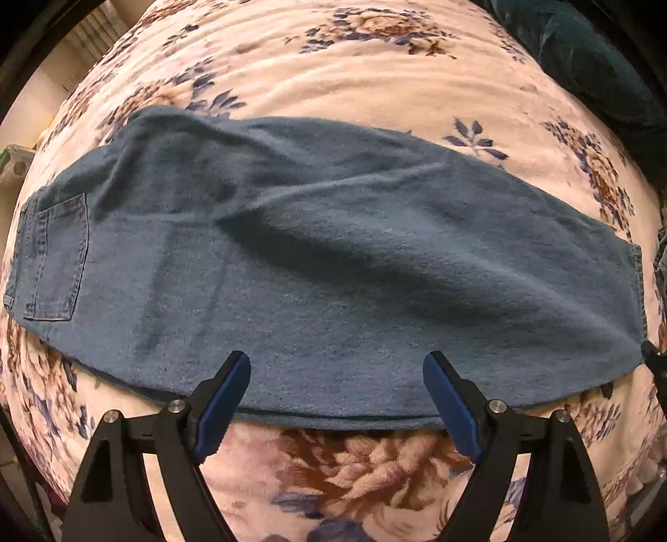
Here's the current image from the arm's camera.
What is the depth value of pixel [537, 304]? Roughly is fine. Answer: 14 cm
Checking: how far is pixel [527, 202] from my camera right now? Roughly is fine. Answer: 16 cm
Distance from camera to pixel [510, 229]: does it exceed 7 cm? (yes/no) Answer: yes
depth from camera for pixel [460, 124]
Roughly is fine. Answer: 18 cm
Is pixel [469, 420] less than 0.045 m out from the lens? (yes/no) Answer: no
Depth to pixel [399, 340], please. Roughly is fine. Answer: 15 cm
